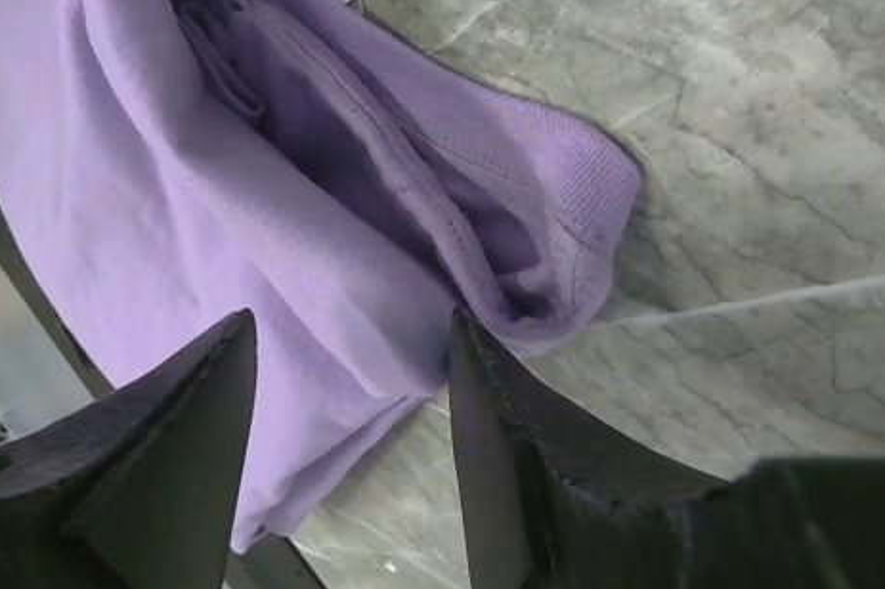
**Question:** How far must I push the gripper forward so the fingertips line up with the purple cloth at 215,144? Round it.
**Answer:** 4 cm.

**Question:** How far must the arm move sideways so the gripper is aligned with the purple cloth at 215,144? Round it.
**Answer:** 3 cm to the left.

